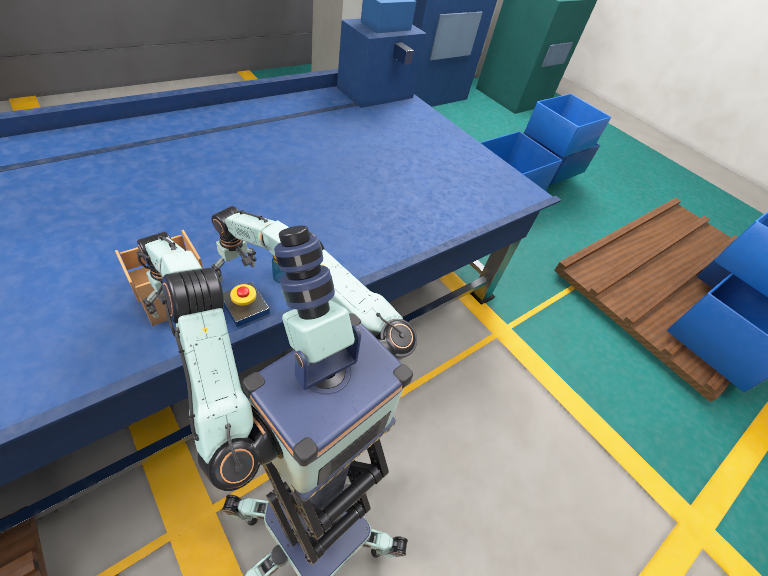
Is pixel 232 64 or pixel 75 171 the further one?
pixel 232 64

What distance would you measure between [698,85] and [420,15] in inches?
139.35

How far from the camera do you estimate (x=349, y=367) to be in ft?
2.889

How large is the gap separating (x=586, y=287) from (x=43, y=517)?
3.398 m

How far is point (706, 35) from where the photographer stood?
4817 millimetres

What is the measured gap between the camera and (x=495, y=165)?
2.568 metres

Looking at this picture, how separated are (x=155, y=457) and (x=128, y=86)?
387.5cm

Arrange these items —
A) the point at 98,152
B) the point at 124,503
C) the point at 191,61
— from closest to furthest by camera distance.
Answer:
the point at 124,503
the point at 98,152
the point at 191,61

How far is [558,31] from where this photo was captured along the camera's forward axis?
181.38 inches

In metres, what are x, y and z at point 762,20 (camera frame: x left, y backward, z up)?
(-3.957, -4.415, 2.797)

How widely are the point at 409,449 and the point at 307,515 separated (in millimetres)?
1290

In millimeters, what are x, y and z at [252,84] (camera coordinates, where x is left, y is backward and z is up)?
(803, -2579, 1243)

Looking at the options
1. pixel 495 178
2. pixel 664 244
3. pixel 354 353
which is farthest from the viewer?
pixel 664 244

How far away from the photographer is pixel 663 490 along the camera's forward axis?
2.310m

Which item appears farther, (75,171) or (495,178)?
(495,178)

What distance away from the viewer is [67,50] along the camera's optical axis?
3788mm

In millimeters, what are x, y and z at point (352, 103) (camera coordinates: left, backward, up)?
(209, -2797, 1222)

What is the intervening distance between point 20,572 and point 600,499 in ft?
8.458

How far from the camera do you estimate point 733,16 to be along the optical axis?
15.029 ft

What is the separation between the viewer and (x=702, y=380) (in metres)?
2.724

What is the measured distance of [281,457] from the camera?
33.60 inches

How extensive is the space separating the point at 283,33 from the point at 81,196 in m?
3.870

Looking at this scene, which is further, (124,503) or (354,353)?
(124,503)
